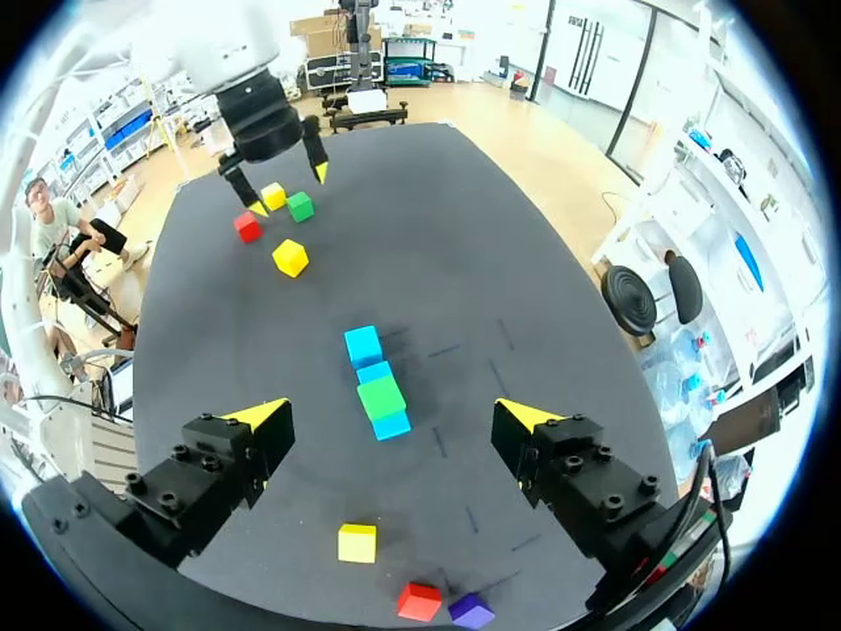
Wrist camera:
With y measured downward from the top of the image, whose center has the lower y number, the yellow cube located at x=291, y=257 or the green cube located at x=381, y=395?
the yellow cube
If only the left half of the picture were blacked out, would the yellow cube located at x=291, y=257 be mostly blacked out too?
yes
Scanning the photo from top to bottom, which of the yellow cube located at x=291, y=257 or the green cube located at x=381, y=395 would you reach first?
the yellow cube
